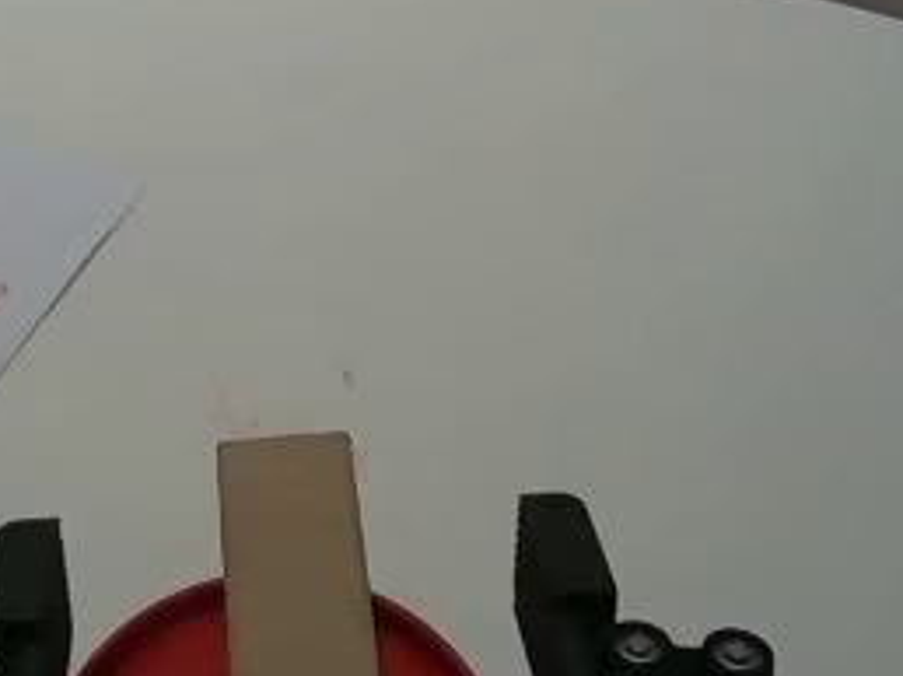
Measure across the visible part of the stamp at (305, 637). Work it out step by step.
Real span ≈ 1.6 cm
Edge pixels: (228, 644), (375, 631)
Span in the image = √((375 − 228)² + (644 − 631)²) = 148 px
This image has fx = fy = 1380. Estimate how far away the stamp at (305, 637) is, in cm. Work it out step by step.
Distance = focal length × real span / span in the image = 1380 × 1.6 / 148 = 14.9 cm
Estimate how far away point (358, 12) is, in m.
0.344
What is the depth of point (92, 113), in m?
0.317
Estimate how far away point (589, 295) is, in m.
0.279
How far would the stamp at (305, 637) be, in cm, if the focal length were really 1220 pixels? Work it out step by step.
Distance = focal length × real span / span in the image = 1220 × 1.6 / 148 = 13.2 cm
